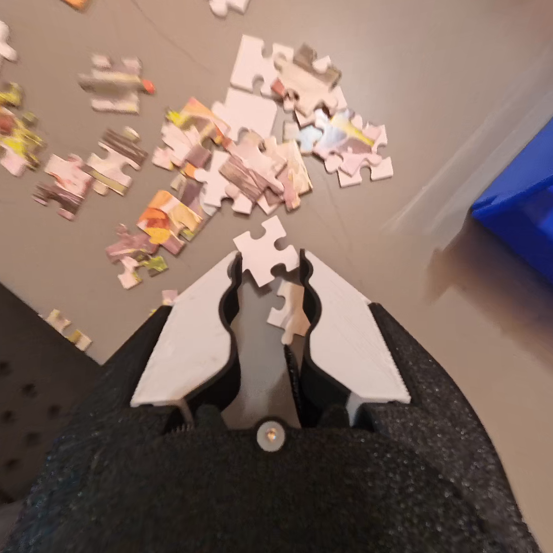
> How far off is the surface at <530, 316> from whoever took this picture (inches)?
around 6.4 in
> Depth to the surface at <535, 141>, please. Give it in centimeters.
around 15.2 cm
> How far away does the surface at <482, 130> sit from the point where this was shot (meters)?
around 0.159 m
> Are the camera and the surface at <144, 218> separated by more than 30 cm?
no
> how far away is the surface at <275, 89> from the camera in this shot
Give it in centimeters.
around 15.9 cm
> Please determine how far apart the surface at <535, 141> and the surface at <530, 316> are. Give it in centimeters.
around 10.8 cm
